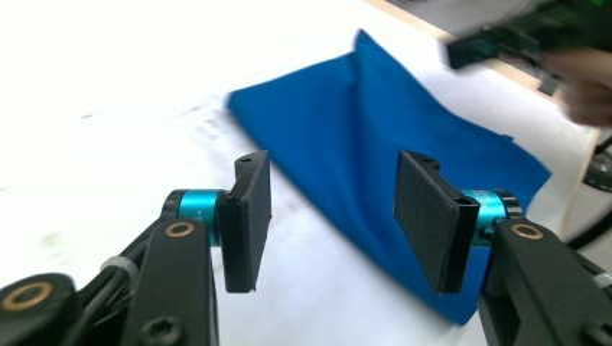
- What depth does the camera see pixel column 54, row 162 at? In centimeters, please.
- 19.7 cm
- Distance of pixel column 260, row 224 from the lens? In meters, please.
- 0.094 m
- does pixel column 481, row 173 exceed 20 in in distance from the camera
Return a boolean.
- false
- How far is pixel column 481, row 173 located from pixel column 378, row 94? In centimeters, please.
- 11.4 cm
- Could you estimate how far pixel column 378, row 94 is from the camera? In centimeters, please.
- 29.8 cm
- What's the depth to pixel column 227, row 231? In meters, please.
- 0.080 m
